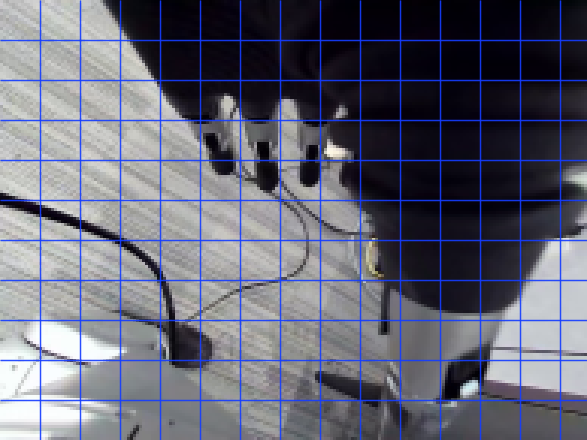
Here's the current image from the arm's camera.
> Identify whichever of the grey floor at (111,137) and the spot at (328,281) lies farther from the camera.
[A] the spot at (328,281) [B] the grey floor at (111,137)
A
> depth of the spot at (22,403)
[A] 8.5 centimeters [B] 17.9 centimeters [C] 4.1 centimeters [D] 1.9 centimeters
A
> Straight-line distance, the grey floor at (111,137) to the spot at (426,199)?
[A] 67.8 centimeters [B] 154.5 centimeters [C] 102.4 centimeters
A
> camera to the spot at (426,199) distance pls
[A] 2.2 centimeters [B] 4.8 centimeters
B
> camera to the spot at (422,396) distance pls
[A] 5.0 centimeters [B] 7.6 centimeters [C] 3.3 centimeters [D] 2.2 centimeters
B
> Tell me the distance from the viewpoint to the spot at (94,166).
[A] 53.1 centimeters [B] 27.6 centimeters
A
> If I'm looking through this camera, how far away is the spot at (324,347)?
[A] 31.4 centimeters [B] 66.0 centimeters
B
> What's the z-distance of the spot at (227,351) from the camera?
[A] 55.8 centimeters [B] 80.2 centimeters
A
